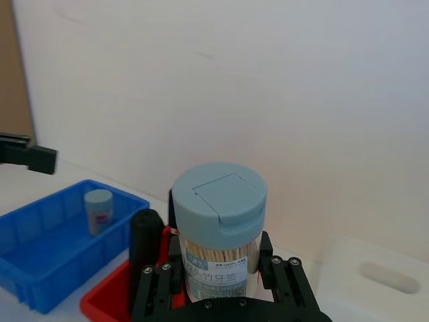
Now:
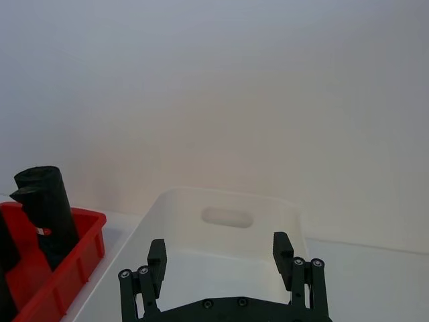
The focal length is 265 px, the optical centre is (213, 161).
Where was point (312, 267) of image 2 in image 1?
on the gripper
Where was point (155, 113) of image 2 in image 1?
[329, 162]
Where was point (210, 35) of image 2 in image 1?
[411, 104]
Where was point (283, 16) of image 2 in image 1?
out of view
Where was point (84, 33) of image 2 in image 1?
[282, 87]
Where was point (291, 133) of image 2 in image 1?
out of view
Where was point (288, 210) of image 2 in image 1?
out of view
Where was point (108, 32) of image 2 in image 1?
[306, 88]
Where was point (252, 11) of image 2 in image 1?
out of view
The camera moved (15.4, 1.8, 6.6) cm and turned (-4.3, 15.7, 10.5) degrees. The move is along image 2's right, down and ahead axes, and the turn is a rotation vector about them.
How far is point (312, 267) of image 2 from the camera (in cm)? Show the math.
In image 1: it moves with the camera, so can't triangulate
Depth by eye ≈ 13.8 cm
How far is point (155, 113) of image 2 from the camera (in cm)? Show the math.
In image 1: (329, 162)
Lens distortion: small
Without the rotation = (329, 162) rotated by (4.3, -15.7, -10.5) degrees = (247, 129)
Parallax in x = 247 − 155 = 92 px
Pixels from centre = 247 − 213 = 34 px
Depth = (focal length × move right − pixels from centre × move ahead) / parallax = (265 × 15.4 − 34 × 6.6) / 92 = (4081 − 224.4) / 92 = 3856.6 / 92 = 41.9 cm
